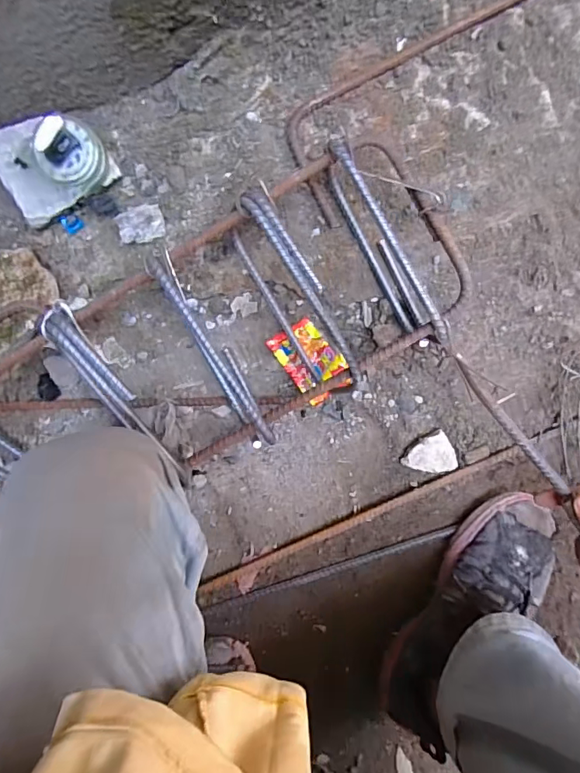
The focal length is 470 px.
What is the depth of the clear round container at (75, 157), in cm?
43.9
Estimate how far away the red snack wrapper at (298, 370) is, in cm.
51.9
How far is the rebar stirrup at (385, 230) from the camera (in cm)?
45.4
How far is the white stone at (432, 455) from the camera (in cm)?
53.0
